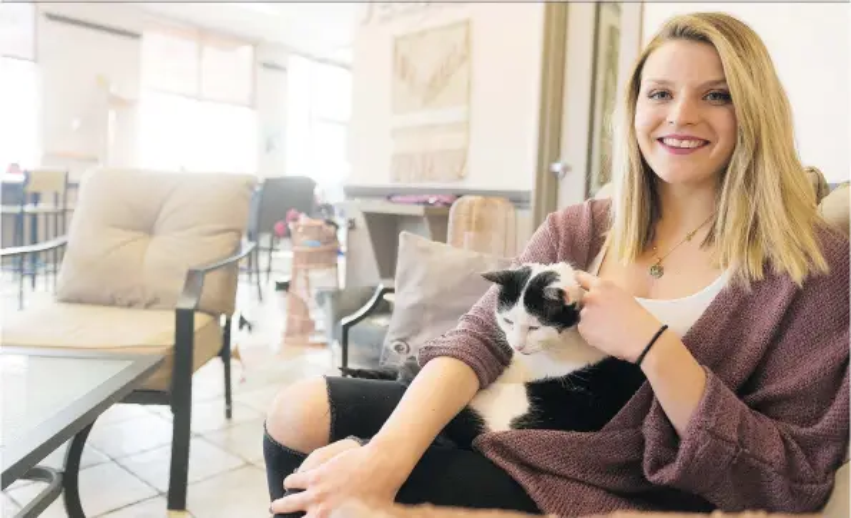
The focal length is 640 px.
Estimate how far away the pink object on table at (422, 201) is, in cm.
320.3
